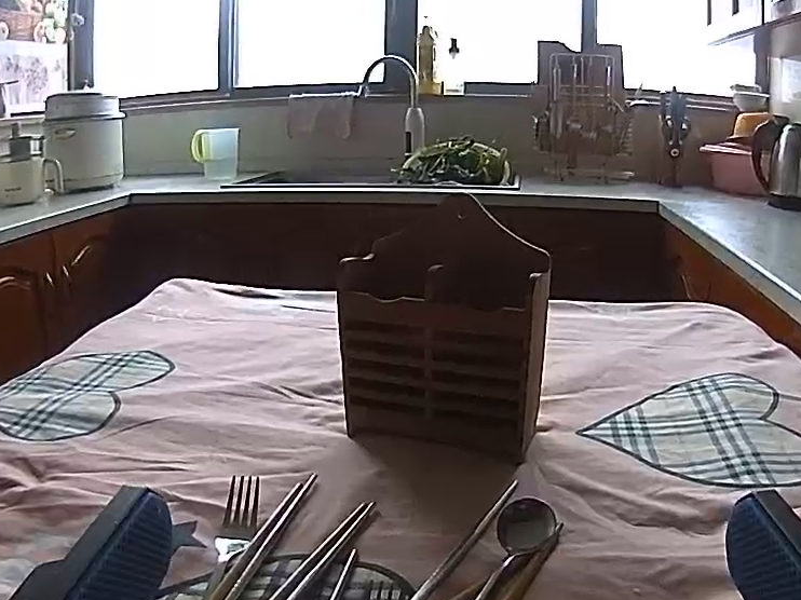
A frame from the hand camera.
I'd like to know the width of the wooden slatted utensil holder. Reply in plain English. My estimate is 15.2 centimetres.
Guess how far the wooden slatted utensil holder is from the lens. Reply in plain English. Approximately 46.7 centimetres.
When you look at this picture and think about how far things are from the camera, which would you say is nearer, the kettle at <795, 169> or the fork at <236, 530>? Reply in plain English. The fork, it seems.
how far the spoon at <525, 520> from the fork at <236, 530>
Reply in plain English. roughly 17.6 centimetres
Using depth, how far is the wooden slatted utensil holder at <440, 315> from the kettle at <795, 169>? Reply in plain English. 141.1 centimetres or so.
